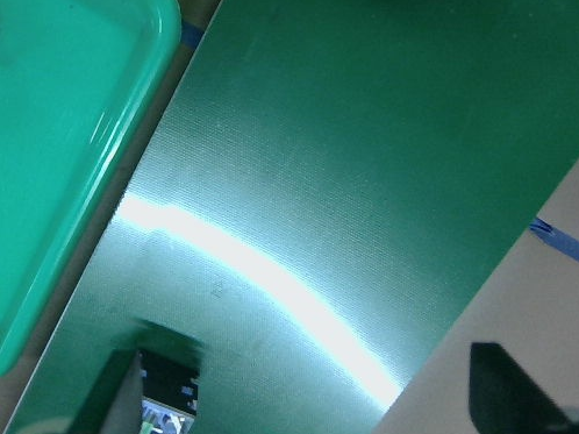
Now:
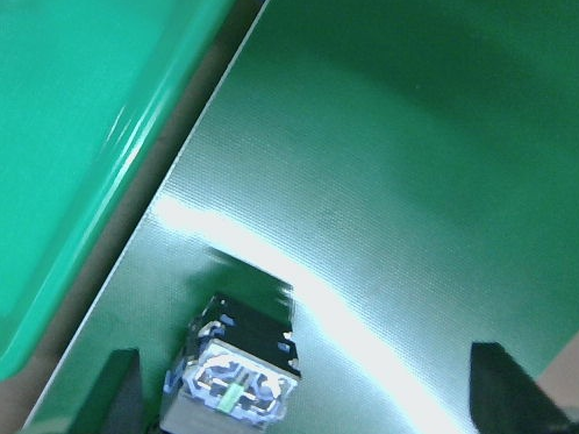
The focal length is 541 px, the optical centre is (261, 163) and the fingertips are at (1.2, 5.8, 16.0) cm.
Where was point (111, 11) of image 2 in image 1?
[73, 64]
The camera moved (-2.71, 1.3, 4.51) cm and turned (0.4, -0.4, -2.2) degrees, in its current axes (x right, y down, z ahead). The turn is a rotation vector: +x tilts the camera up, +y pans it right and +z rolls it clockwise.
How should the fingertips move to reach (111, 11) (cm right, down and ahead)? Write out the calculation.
Match in image 1: (73, 64)
Lens distortion: small
Corrected for the turn = (73, 64) rotated by (-0.4, 0.4, 2.2) degrees = (81, 61)
Shift in y = 61 − 11 = 50 px
Pixels from centre = 61 − 163 = -102 px
Depth = (focal length × move down − pixels from centre × move ahead) / shift = (541 × 1.3 − (-102) × 4.51) / 50 = (703.3 − (-460.02)) / 50 = 1163.32 / 50 = 23.3 cm
Right of the camera = (x − centre x) × depth / focal length = (111 − 261) × 23.3 / 541 = -6.5 cm
Down from the camera = (y − centre y) × depth / focal length = (11 − 163) × 23.3 / 541 = -6.5 cm
From the fingertips = (right, down, depth) − fingertips = (-6.5, -6.5, 23.3) − (1.2, 5.8, 16.0) = (-7.7, -12.3, 7.3) cm
Between the fingers? no
